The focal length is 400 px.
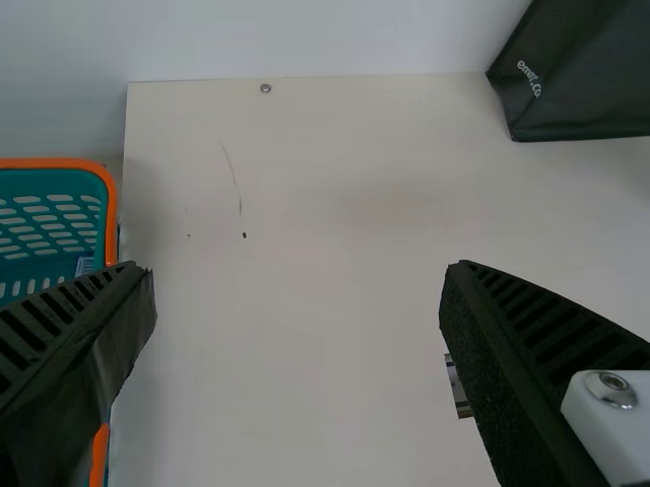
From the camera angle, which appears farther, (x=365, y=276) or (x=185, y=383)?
(x=365, y=276)

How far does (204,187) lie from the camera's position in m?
0.45

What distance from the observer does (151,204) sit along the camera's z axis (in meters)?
0.43

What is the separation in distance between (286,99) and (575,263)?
405mm

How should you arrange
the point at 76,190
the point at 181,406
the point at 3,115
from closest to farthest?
1. the point at 181,406
2. the point at 76,190
3. the point at 3,115

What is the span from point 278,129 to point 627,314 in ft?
1.50

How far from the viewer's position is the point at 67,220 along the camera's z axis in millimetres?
459

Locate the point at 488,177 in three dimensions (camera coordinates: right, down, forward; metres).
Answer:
(0.206, -0.076, 0.499)

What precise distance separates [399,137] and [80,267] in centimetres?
44.5

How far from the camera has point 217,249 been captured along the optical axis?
418mm

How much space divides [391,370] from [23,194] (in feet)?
1.38

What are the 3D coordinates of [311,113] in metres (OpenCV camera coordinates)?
(-0.018, -0.159, 0.507)

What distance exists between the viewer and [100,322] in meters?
0.08

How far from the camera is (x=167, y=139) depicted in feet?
1.53

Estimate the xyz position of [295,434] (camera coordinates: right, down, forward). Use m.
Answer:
(-0.027, 0.178, 0.355)

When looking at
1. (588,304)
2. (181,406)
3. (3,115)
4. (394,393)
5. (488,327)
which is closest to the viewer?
(488,327)

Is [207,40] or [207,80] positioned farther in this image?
[207,80]

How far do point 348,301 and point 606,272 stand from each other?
1.024ft

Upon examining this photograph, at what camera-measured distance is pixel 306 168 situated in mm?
471

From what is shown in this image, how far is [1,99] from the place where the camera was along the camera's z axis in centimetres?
48.1

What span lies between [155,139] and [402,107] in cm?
31.6

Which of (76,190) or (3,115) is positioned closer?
(76,190)

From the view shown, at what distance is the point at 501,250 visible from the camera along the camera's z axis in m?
0.46
